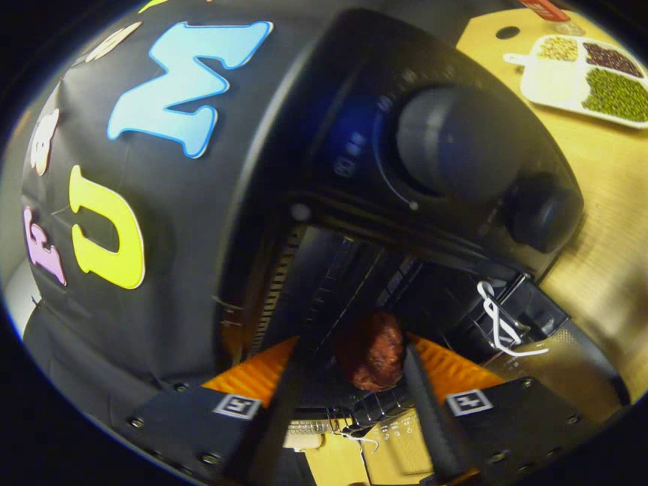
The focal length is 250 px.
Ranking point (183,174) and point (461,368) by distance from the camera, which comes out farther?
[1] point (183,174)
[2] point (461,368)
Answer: [1]
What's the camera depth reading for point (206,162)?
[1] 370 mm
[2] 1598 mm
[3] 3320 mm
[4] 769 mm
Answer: [1]
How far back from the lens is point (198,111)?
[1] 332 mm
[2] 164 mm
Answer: [1]
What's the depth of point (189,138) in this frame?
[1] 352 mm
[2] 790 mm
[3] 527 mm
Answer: [1]
